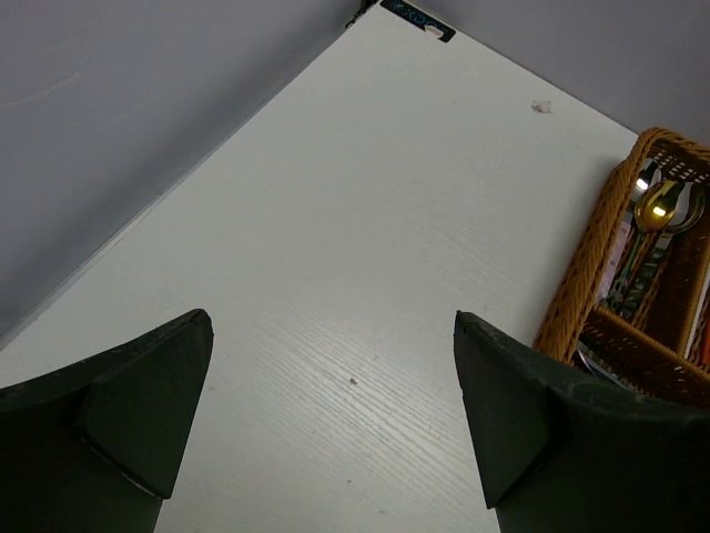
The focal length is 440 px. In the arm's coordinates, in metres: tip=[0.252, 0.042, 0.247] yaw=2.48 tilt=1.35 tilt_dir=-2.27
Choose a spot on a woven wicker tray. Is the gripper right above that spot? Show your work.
Woven wicker tray: pixel (645, 347)
Going straight down, the gripper lands at: (285, 416)
Gap right in the picture: about 0.301 m
Gap up in the picture: about 0.058 m
Picture right, in the arm's axes = (cos(yaw), sin(yaw)) = (cos(2.48), sin(2.48)) = (-0.789, 0.614)
Picture up, in the arm's axes = (-sin(yaw), cos(yaw)) = (-0.614, -0.789)
Move = gap right * picture right + gap up * picture up = 0.301 * (-0.789, 0.614) + 0.058 * (-0.614, -0.789) = (-0.273, 0.139) m
Target = tip + move = (0.252, 0.042) + (-0.273, 0.139) = (-0.021, 0.181) m
Length of the move = sqrt((-0.273)^2 + 0.139^2) = 0.306 m
Lined up (within 0.02 m)? 0.306 >= 0.02, so no
